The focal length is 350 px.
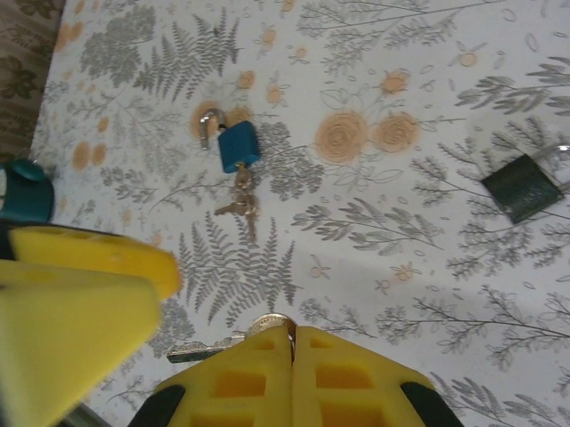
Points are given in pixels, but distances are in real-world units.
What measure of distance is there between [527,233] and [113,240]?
21.6 centimetres

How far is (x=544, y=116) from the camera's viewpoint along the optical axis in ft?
0.662

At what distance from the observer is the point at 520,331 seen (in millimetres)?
193

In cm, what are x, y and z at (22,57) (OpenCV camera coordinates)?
(-43.7, -25.7, 56.7)

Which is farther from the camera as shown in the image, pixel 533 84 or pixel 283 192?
pixel 283 192

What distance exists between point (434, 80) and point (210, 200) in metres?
0.209

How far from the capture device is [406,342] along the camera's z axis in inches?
8.75

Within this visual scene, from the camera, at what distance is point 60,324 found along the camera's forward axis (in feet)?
0.263

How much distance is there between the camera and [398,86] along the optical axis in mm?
249

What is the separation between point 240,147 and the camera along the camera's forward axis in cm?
29.6

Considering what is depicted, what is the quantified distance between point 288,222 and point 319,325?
0.267ft

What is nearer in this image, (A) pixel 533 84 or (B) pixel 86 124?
(A) pixel 533 84

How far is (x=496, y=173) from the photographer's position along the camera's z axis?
7.95 inches

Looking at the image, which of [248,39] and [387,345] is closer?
[387,345]

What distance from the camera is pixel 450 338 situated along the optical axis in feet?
0.690

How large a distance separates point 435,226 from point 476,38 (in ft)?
0.418

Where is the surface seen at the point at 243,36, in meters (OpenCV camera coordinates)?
(-0.042, -0.171, 0.333)
